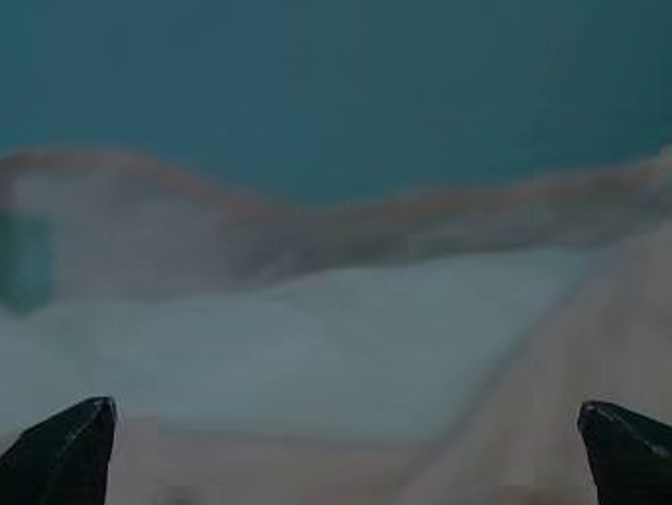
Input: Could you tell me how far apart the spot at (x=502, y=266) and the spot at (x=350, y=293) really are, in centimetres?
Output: ~5.6 cm
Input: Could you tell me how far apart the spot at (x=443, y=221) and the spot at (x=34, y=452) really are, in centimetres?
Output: ~22.2 cm
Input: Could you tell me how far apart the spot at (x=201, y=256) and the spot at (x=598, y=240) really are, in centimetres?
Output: ~14.7 cm
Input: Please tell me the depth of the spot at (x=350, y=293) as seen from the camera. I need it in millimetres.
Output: ~296 mm
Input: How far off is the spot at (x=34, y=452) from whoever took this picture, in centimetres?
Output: ~8.9 cm
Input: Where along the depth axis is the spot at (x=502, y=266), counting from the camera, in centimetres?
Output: ~29.7 cm
